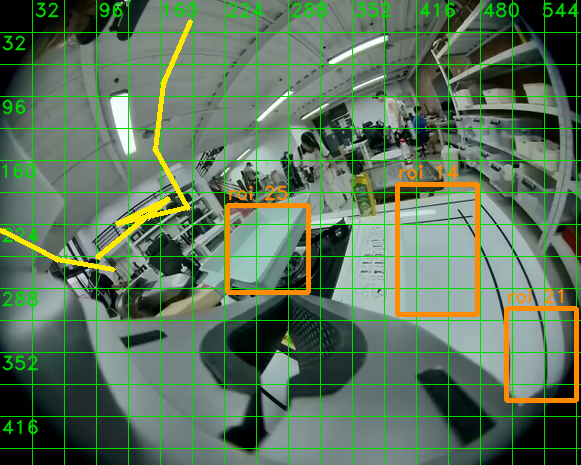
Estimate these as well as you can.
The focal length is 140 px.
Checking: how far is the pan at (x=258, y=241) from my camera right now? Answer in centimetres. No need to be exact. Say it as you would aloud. Twenty-nine centimetres.
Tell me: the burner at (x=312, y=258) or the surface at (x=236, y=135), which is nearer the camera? The burner at (x=312, y=258).
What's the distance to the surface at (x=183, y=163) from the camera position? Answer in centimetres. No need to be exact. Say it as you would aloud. Three hundred centimetres.
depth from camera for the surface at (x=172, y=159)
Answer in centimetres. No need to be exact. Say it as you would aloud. Two hundred seventy-eight centimetres.
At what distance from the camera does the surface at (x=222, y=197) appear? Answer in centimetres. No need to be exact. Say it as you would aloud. Five hundred fifty-nine centimetres.
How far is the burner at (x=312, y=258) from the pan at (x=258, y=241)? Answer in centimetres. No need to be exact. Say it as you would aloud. Twelve centimetres.
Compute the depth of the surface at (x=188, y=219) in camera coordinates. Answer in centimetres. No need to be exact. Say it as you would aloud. Two hundred seventy-nine centimetres.
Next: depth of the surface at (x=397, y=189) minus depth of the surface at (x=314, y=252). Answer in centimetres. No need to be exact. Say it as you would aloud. Forty-eight centimetres.
